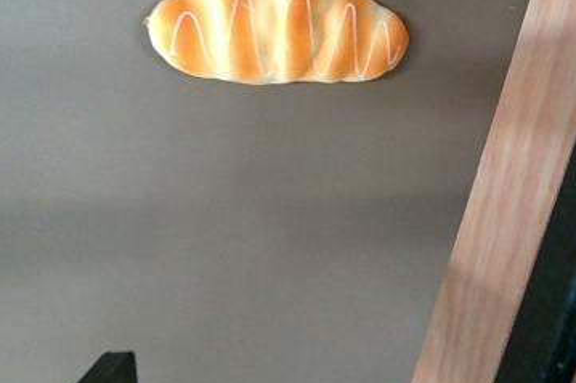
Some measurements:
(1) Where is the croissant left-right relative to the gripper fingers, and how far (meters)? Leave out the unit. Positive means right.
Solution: -0.027
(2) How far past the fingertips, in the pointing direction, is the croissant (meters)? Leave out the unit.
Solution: 0.149
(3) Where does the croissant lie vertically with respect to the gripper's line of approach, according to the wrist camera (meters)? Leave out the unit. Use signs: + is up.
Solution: 0.079
